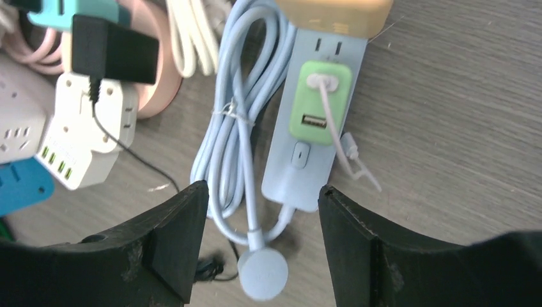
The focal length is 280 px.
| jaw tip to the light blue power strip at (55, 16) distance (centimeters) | 16.2 |
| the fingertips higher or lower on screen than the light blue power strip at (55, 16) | lower |
